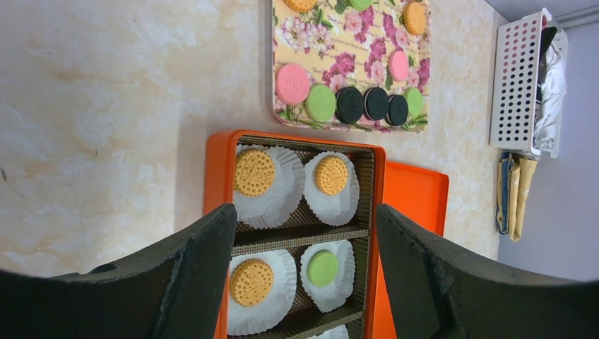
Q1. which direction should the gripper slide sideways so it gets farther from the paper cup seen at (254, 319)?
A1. Right

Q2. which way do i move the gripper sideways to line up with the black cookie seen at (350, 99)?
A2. Right

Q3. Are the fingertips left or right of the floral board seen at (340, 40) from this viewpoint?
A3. Left

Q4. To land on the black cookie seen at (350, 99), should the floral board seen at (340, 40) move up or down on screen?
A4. Down

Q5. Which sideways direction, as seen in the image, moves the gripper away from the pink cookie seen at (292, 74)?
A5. Right

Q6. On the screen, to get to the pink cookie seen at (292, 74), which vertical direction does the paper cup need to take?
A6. Up

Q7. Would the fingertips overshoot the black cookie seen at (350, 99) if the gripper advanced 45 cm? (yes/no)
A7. Yes

